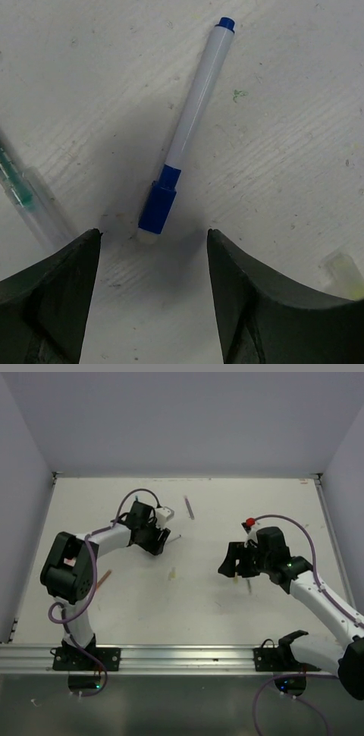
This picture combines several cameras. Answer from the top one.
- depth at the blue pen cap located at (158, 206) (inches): 5.6
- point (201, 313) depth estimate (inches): 6.7
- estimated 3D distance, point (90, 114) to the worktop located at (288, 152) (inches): 4.0
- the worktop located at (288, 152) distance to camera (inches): 6.1
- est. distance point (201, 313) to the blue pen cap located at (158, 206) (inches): 2.9
